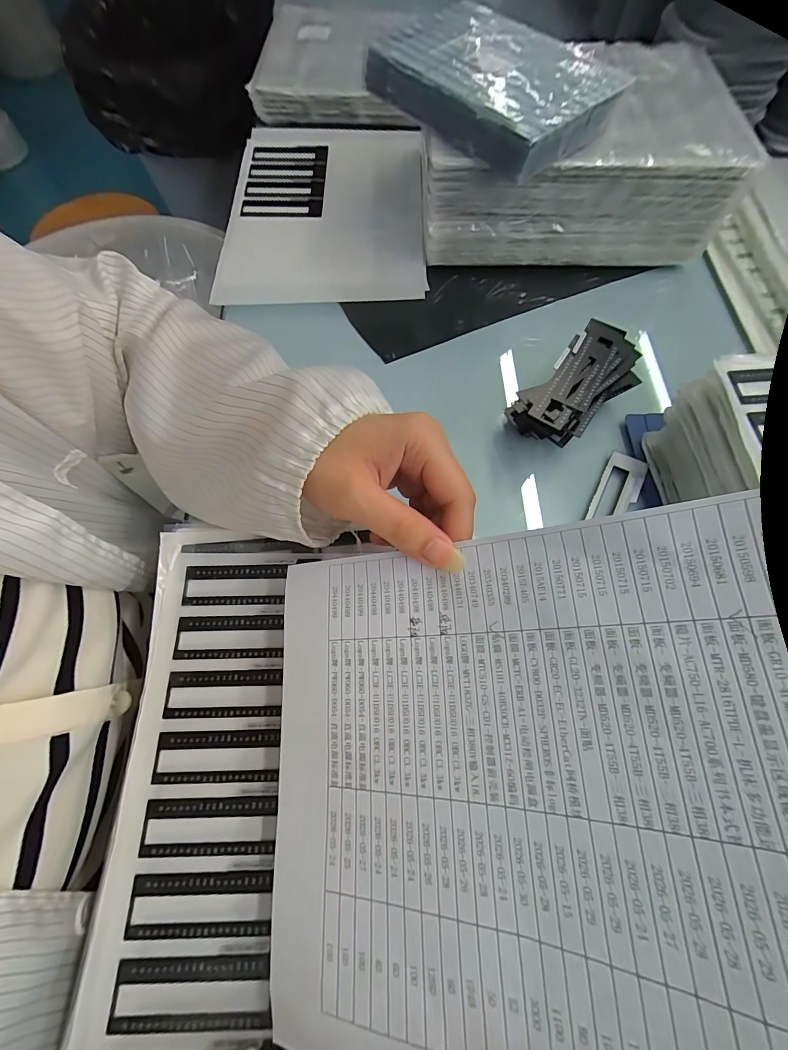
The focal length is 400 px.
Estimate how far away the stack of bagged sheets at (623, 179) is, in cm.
38.0
